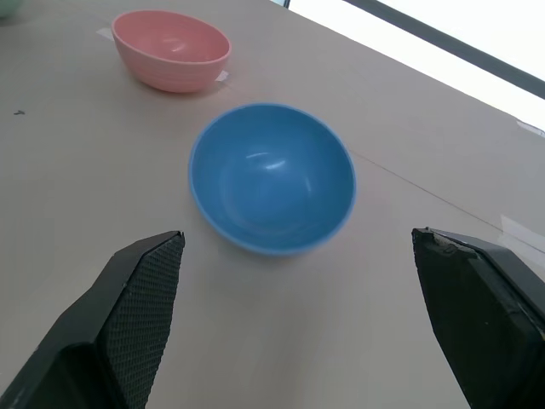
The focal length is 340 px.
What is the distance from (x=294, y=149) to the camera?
0.319 meters

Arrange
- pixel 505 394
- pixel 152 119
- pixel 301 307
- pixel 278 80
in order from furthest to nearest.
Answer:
pixel 278 80, pixel 152 119, pixel 301 307, pixel 505 394

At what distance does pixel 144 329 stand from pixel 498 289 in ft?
0.239

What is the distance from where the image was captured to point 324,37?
2.074ft

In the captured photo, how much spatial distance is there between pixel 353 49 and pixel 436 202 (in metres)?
0.379

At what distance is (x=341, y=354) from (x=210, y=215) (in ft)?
0.456

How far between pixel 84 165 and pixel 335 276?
24.0 cm

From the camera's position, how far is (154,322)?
7.8 centimetres

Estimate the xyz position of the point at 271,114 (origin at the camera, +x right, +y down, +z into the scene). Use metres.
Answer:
(0.003, -0.082, 0.307)

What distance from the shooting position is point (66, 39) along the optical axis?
41.3cm

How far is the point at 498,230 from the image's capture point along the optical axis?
393 millimetres

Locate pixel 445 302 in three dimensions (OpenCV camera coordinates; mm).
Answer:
(43, 24, 81)

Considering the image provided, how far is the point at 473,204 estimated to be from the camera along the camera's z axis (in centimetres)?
41.4

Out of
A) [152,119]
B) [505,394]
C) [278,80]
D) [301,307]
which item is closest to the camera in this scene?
[505,394]

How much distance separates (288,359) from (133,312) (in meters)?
0.189

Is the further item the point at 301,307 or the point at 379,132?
the point at 379,132

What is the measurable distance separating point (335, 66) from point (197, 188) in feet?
1.343

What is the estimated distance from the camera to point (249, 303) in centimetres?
25.0

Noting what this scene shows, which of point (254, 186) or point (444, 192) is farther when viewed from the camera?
point (444, 192)

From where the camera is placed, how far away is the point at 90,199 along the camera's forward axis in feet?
0.894

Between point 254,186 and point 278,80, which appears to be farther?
point 278,80

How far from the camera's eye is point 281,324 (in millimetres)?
246

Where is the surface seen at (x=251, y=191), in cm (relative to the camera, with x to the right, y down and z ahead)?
(-1.5, -1.1, 29.9)
